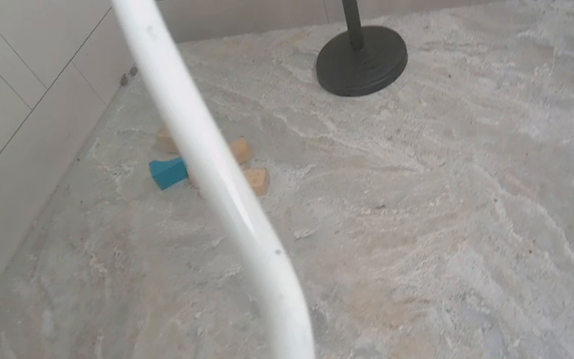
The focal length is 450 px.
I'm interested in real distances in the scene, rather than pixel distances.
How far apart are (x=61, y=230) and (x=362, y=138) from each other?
366 millimetres

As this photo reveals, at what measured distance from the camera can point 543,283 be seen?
33.8cm

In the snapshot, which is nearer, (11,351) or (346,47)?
(11,351)

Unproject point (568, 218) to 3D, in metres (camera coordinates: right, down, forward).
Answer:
(0.234, 0.031, 0.362)

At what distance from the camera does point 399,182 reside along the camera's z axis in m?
0.436

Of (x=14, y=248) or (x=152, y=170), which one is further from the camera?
(x=14, y=248)

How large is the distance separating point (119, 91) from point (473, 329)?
1.904ft

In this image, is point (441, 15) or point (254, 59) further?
point (254, 59)

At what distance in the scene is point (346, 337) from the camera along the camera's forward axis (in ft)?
1.185

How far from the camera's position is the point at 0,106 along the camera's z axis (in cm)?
54.5

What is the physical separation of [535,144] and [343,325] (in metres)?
0.241

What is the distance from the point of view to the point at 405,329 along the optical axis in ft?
1.152

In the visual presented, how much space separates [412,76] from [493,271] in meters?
0.245

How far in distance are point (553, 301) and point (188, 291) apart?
0.312 metres

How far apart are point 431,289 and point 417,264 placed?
24mm

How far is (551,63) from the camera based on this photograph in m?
0.466

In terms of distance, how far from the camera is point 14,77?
0.558m

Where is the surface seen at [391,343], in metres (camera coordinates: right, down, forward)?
(0.081, 0.119, 0.348)

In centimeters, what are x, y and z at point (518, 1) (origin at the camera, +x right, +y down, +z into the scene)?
(28.9, -20.8, 54.3)

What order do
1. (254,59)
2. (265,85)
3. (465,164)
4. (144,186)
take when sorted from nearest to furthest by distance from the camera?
(465,164) < (144,186) < (265,85) < (254,59)

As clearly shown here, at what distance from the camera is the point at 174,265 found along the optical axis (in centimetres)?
46.0

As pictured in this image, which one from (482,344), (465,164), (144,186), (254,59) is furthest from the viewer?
(254,59)

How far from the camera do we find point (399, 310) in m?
0.361
